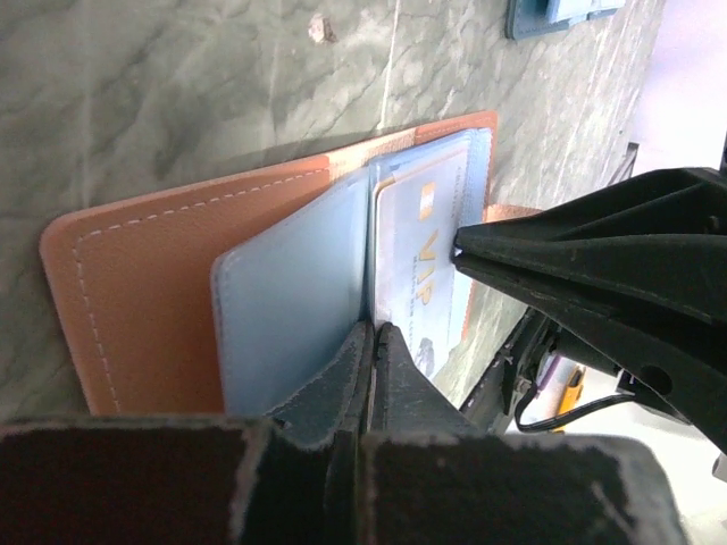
Prompt: distance camera point column 726, row 35
Response: 46.2 centimetres.

Prompt: So how far away from us is point column 309, row 283 in this picture?
Response: 11.9 centimetres.

Prompt: Need the closer of point column 35, row 401 and point column 596, row 156 to the camera.
Response: Point column 35, row 401.

Prompt: How far does point column 341, row 135 lie from the point of view of this shot?
Response: 12.0 centimetres.

Prompt: Is the camera more than 70 centimetres away from point column 717, row 110?
Response: No.

Prompt: the depth at point column 517, row 353?
Response: 34.7 centimetres.

Prompt: How far is point column 309, row 283 to point column 517, row 353?
Response: 26.5 centimetres.

